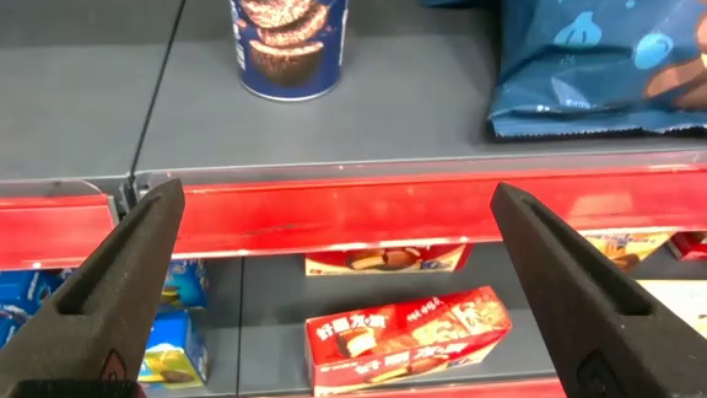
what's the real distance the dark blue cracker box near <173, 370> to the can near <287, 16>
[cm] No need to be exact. Approx. 40 centimetres.
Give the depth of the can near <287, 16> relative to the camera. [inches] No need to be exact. Approx. 8 inches.
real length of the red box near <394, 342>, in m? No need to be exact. Approx. 0.23 metres.
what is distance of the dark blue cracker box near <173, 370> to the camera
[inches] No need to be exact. Approx. 18 inches.
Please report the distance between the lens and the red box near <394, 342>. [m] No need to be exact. Approx. 0.44 metres.
